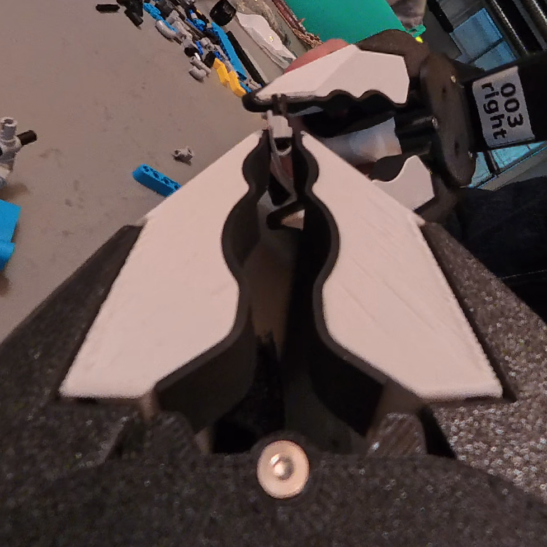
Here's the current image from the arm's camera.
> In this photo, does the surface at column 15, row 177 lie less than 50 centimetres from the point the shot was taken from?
yes
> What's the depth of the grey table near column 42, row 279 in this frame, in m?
0.179 metres
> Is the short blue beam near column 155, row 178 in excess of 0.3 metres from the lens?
no
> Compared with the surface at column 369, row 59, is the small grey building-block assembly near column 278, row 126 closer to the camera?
yes
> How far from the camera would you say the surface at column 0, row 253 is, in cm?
15.1 centimetres
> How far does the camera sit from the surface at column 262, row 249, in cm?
33.8 centimetres
